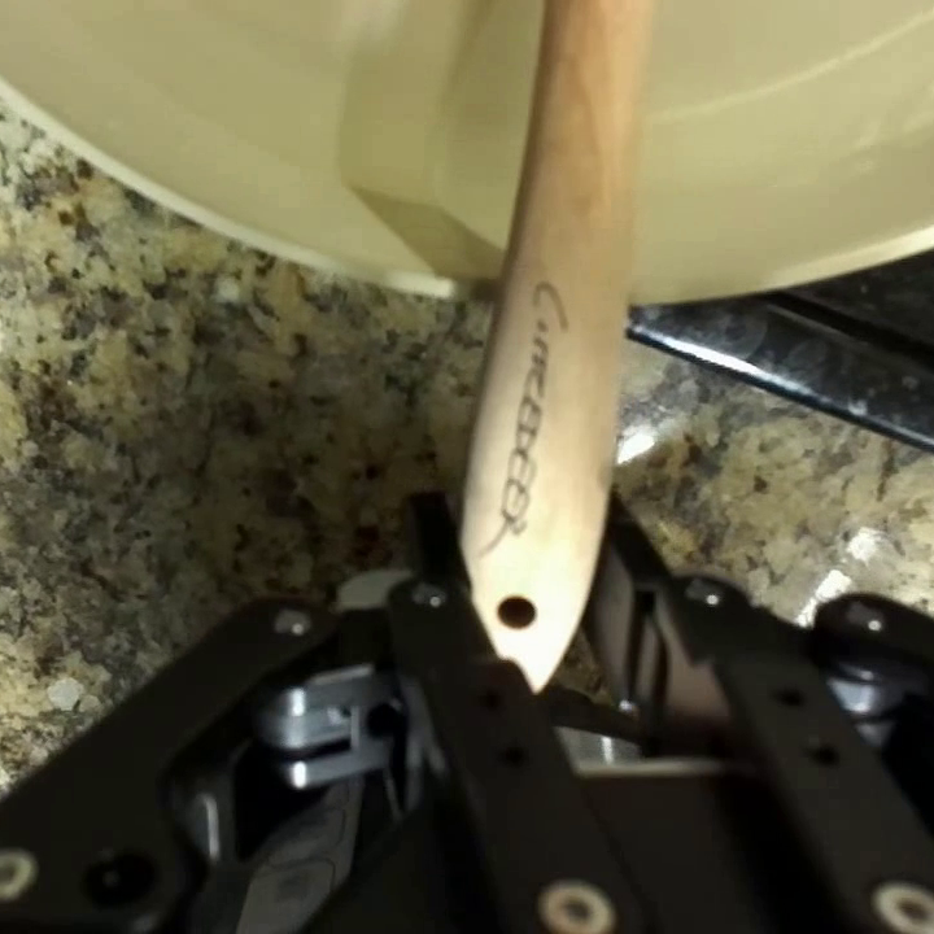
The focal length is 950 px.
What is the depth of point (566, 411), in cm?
14.5
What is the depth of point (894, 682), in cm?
11.4
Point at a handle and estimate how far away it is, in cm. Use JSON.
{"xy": [545, 423], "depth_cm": 14.5}
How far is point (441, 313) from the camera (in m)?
0.281
